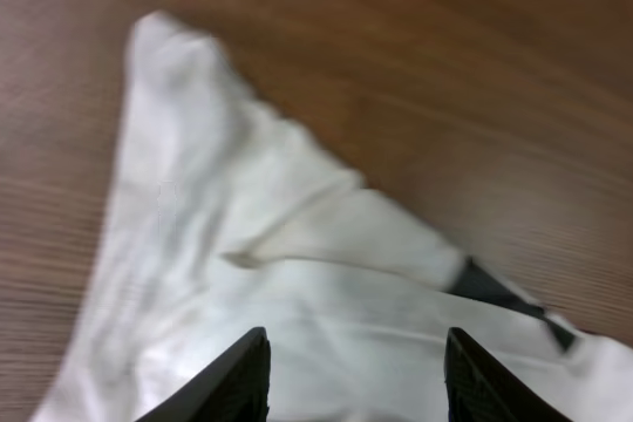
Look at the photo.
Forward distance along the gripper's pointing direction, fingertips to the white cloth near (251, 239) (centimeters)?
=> About 5.9 centimeters.
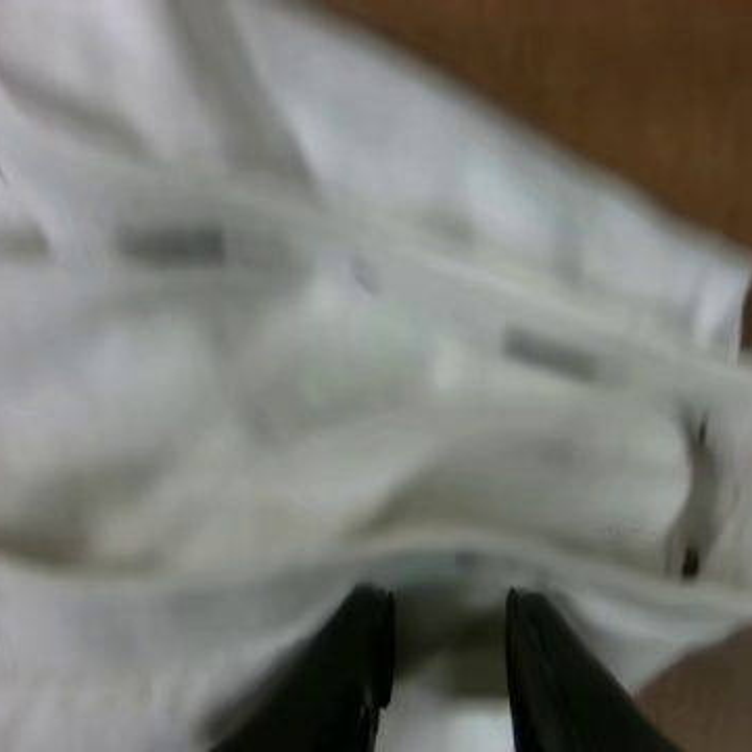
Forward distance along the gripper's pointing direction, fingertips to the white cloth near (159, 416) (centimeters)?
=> About 3.2 centimeters.
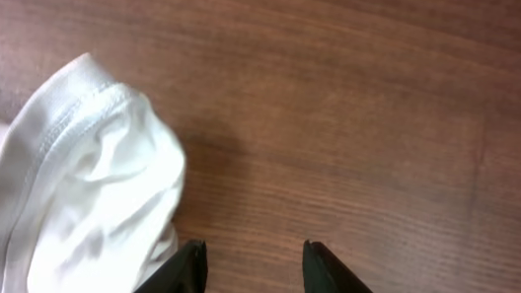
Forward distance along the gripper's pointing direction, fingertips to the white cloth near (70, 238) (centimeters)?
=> About 3.3 centimeters.
